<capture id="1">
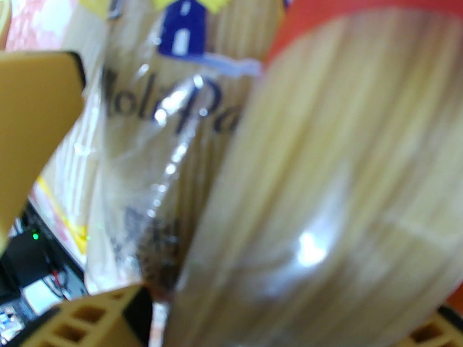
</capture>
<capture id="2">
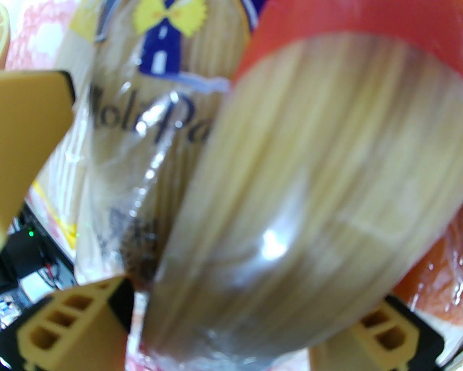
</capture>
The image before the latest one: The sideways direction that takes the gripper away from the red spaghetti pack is left.
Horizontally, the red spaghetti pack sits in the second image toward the right.
